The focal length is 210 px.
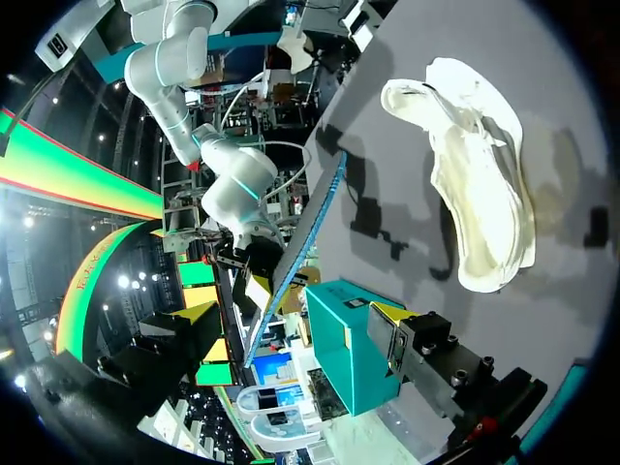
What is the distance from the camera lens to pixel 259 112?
2.46m

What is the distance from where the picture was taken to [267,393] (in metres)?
4.68

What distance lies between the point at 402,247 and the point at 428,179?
15.5 centimetres

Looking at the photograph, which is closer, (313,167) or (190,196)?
(313,167)

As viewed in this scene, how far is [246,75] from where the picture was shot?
11.099 feet

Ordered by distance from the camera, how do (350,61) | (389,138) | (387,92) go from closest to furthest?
(387,92), (389,138), (350,61)

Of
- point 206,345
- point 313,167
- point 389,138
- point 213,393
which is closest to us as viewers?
point 206,345

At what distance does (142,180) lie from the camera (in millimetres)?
4563

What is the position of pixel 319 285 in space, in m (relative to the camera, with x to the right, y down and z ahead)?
(0.054, 0.184, 0.691)

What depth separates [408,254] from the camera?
0.37 metres

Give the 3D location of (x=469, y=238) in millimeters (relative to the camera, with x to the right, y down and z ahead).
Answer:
(177, 7, 167)

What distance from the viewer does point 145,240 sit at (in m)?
4.87

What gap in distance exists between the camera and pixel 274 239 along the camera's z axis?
37.1 cm

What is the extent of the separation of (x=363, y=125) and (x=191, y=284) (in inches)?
254.34

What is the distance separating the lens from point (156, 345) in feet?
0.16

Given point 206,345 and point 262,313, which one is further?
point 262,313

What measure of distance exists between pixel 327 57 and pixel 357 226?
7.997 ft

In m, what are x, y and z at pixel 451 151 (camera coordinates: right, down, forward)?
(0.164, -0.089, 0.170)

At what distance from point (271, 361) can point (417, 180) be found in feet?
21.89

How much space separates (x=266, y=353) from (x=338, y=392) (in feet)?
20.50

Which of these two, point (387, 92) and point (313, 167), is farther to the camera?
point (313, 167)

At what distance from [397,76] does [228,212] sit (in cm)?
43.5

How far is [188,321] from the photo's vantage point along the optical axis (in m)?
0.07
